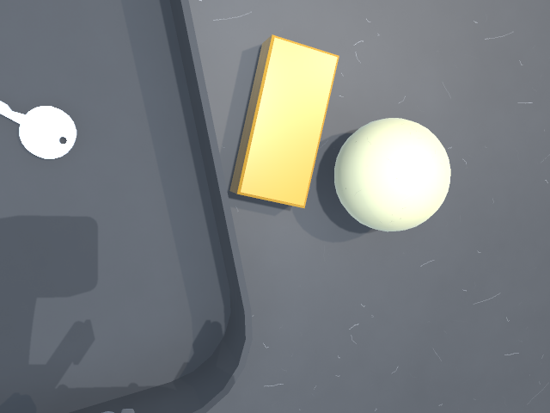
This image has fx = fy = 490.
measured distance the spot at (x=60, y=176) to the ball seen at (x=392, y=175) (metres):
0.181
true distance the key seen at (x=44, y=130) to the block seen at (x=284, y=122) (metres):
0.130
viewer distance to the spot at (x=119, y=366) (metres):
0.289
